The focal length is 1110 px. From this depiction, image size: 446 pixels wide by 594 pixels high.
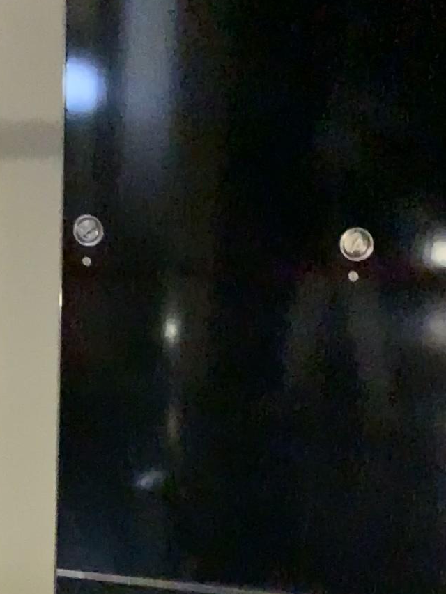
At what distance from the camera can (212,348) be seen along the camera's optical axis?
293 centimetres

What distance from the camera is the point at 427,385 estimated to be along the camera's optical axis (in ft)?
9.37

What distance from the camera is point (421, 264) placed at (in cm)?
283

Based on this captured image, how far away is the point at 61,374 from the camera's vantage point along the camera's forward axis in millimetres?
3006

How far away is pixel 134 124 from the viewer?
9.42 feet

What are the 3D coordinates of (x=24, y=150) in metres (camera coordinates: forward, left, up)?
(2.94, 0.52, 0.39)

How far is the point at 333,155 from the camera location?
2.82 meters

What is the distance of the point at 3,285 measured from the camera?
3.01 meters

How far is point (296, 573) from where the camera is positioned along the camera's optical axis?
2954 millimetres

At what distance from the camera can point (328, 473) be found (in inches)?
115

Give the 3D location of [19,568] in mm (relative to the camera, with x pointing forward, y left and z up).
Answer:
(3118, 586, -785)
